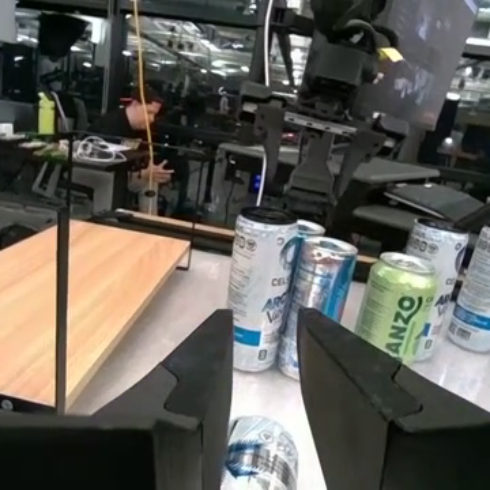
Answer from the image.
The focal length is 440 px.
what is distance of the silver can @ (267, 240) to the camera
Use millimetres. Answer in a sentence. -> Relative to the camera, the silver can @ (267, 240) sits at a depth of 382 millimetres.
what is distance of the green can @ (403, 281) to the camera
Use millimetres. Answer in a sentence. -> Relative to the camera, the green can @ (403, 281) sits at a depth of 425 millimetres.
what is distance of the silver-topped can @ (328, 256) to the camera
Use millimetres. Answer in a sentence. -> Relative to the camera, the silver-topped can @ (328, 256) sits at a depth of 394 millimetres.
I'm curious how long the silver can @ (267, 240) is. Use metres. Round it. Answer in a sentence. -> Judging from the image, the silver can @ (267, 240) is about 0.16 metres long.
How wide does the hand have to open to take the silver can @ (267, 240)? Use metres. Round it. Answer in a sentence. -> Width-wise, the silver can @ (267, 240) comes in at 0.05 metres.
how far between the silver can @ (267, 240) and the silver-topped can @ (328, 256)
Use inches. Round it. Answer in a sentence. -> The segment joining the silver can @ (267, 240) and the silver-topped can @ (328, 256) has a length of 2 inches.
